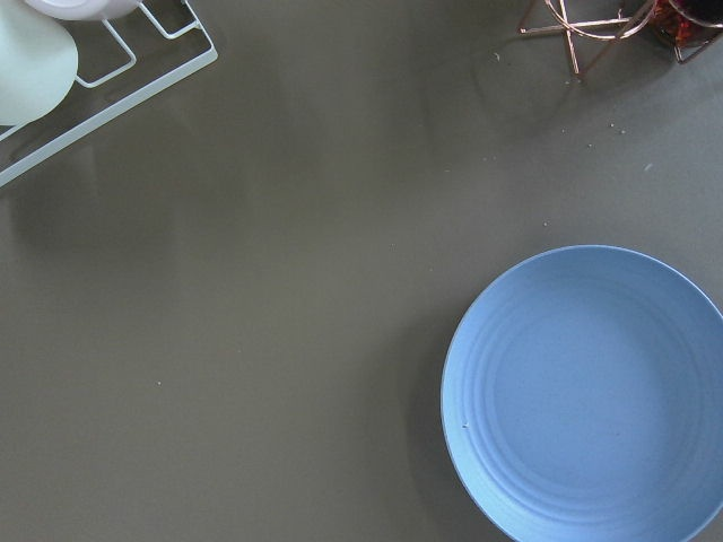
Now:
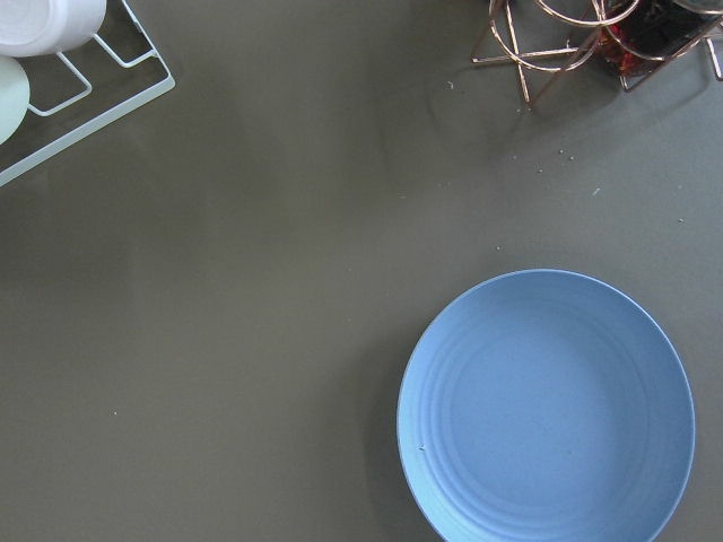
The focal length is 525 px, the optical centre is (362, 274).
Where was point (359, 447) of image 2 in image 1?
[401, 424]
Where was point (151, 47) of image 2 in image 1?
[195, 19]
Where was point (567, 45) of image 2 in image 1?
[619, 15]
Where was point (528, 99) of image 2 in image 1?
[577, 71]
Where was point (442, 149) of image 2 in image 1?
[488, 122]
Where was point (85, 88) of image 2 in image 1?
[129, 60]
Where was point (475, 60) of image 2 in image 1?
[522, 30]
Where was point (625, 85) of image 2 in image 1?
[680, 56]
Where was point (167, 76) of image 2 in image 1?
[210, 47]
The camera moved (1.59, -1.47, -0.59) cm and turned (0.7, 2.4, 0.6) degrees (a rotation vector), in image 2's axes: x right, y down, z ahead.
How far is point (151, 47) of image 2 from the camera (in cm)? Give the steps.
Same point in image 1: (195, 19)
Lens distortion: small
Corrected for the turn = (195, 19) rotated by (-0.7, -2.4, -0.6) degrees = (169, 25)
Shift in y = 25 - 47 = -22 px
Pixels from centre = 25 - 274 = -249 px
Depth = (focal length * move down - pixels from centre * move ahead) / shift = (525 * (-1.47) - (-249) * (-0.59)) / (-22) = (-771.75 - 146.91) / (-22) = -918.66 / (-22) = 41.8 cm
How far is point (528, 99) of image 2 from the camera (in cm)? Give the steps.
Same point in image 1: (577, 71)
Lens distortion: small
Corrected for the turn = (577, 71) rotated by (-0.7, -2.4, -0.6) degrees = (549, 79)
Shift in x = 549 - 528 = 21 px
Pixels from centre = 549 - 362 = 187 px
Depth = (focal length * move right - pixels from centre * move ahead) / shift = (525 * 1.59 - 187 * (-0.59)) / 21 = (834.75 - (-110.33)) / 21 = 945.08 / 21 = 45.0 cm
